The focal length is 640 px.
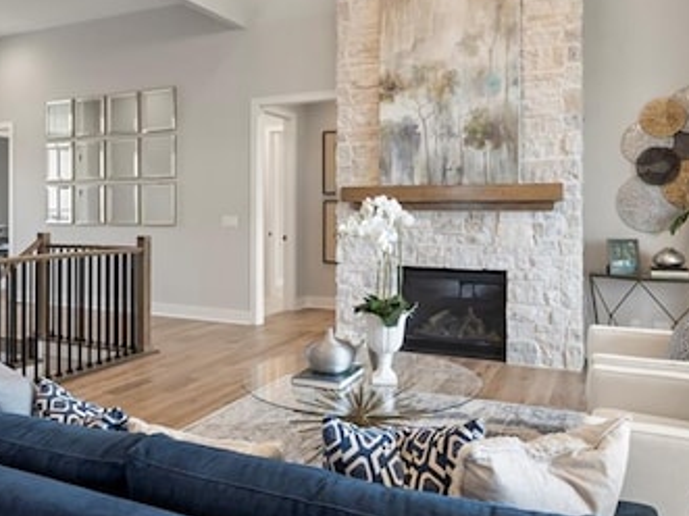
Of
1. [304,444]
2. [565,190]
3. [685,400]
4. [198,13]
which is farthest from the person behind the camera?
[198,13]

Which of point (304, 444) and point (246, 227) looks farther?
point (246, 227)

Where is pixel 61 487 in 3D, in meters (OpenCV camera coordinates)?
(-0.56, 0.45, 1.29)

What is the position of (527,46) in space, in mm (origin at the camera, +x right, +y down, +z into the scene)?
(1422, -1658, 4952)

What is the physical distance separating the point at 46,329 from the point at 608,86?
4.87 m

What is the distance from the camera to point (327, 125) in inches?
304

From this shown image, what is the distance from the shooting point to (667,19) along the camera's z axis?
5110 mm

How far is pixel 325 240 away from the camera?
7.89m

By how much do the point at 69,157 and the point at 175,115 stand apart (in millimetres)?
1651

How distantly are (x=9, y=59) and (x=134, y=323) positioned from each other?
470cm

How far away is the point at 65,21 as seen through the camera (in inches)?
291

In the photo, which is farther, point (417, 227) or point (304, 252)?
point (304, 252)

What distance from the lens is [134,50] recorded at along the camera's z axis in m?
7.12

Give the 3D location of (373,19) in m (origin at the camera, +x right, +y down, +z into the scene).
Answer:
(0.25, -2.10, 5.49)

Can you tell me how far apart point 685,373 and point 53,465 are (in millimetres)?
2455

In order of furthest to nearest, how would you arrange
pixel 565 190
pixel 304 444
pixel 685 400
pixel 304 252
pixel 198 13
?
pixel 304 252 → pixel 198 13 → pixel 565 190 → pixel 304 444 → pixel 685 400

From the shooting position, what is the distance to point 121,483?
1.34m

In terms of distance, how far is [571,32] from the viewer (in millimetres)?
4834

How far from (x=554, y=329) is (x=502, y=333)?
0.44 m

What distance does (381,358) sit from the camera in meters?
2.96

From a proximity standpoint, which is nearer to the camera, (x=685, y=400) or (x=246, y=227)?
(x=685, y=400)

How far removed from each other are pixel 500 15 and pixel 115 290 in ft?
12.6

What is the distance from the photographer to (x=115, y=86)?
7.26 metres
